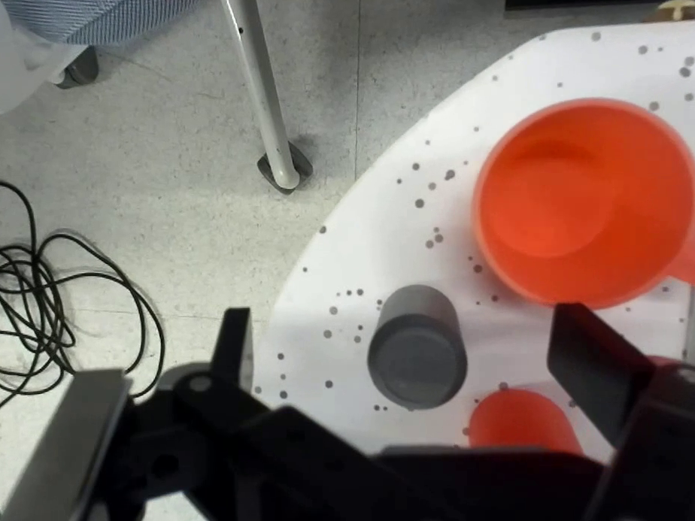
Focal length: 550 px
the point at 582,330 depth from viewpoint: 14.9cm
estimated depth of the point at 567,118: 15.4cm
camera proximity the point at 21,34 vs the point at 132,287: The point at 21,34
